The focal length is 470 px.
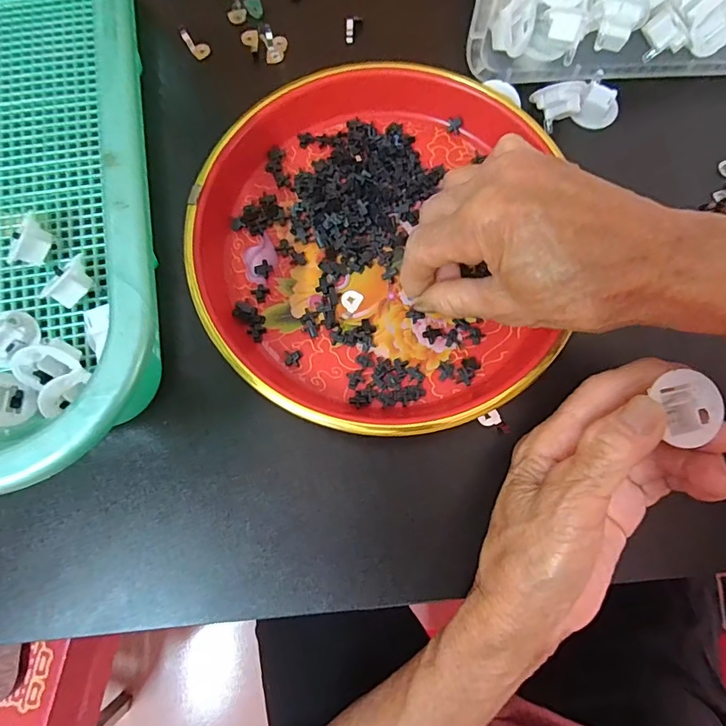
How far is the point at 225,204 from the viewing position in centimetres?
28.4

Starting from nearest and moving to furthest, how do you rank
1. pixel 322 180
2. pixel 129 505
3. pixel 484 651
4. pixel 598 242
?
pixel 598 242 < pixel 484 651 < pixel 129 505 < pixel 322 180

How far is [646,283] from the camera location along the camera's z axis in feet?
0.586

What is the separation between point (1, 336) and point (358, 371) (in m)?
0.195

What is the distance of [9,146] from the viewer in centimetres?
29.7

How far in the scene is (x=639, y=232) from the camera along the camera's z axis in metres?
0.179

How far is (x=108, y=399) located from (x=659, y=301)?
0.677 ft

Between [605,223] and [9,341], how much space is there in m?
0.300

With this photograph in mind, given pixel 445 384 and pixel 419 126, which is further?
pixel 419 126

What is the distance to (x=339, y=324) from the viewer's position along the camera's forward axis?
27.1 cm

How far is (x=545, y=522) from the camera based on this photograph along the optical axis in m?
0.194

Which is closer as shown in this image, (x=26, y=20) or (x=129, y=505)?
(x=129, y=505)

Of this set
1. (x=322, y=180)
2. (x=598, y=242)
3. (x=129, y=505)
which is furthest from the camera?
(x=322, y=180)

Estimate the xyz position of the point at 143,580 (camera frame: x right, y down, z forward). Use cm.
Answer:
(-11.6, 11.5, 24.8)

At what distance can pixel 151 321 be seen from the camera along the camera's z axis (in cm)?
17.6

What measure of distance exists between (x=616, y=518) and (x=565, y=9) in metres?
0.282

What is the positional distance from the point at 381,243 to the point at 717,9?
24.9cm

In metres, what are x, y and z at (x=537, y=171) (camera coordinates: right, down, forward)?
(0.072, -0.079, 0.194)

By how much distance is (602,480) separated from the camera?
0.625 ft

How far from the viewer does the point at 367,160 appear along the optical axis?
0.288 metres

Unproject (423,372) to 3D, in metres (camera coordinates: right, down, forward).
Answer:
(0.035, 0.005, 0.267)

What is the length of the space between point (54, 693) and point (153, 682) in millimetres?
448

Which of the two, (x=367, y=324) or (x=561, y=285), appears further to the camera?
(x=367, y=324)
